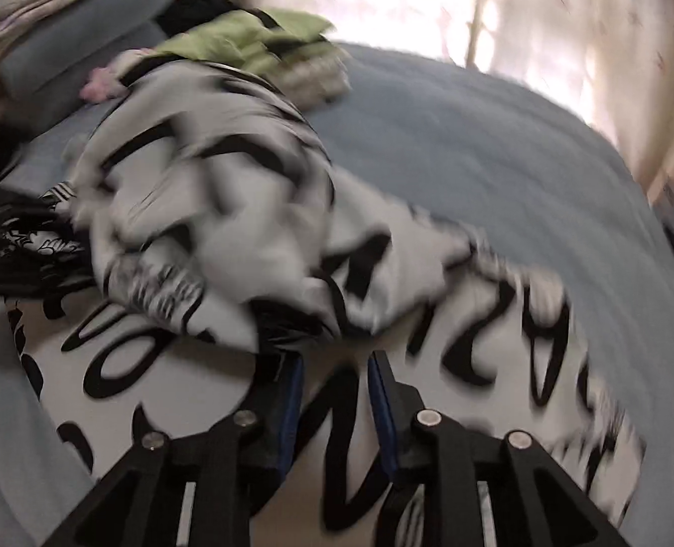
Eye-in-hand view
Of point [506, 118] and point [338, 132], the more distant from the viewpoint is point [506, 118].
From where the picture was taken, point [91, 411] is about 127 millimetres away.
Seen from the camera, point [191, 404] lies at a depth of 142 millimetres.
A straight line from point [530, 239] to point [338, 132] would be 256 millimetres long.
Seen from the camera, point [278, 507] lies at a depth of 116 millimetres.
